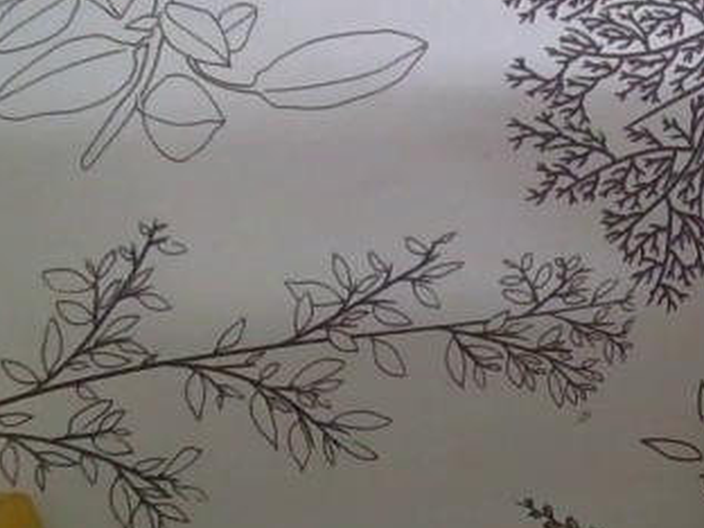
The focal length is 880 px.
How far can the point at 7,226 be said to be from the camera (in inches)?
3.99

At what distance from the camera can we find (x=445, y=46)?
103 mm

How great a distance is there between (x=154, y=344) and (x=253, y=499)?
0.021 metres

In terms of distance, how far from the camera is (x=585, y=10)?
104mm

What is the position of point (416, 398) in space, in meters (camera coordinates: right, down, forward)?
(0.008, 0.015, 0.103)

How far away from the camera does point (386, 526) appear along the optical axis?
0.338ft

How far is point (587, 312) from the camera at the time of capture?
0.104 metres

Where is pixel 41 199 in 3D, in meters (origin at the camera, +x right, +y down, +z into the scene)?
(-0.034, -0.007, 0.102)

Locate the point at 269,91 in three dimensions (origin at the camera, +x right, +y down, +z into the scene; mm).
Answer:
(-9, -20, 103)

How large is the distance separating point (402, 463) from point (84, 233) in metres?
0.044

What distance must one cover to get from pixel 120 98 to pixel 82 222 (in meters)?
0.015

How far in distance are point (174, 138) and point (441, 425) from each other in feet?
0.147

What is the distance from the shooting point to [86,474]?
102mm

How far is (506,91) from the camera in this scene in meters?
0.104

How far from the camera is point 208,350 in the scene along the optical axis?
102mm

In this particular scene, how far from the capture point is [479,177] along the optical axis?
0.104m

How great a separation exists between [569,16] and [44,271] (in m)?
0.068
